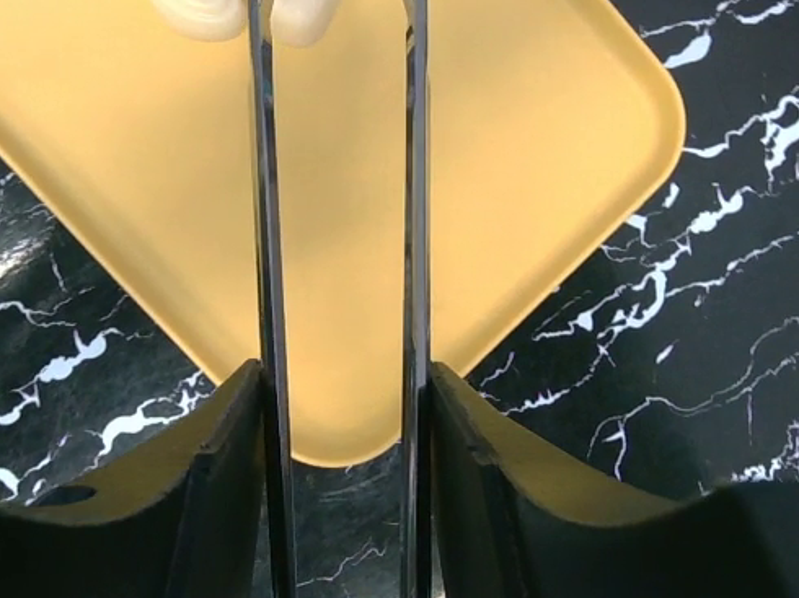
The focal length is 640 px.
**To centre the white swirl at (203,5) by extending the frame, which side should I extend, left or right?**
left

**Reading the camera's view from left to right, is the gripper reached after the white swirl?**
yes

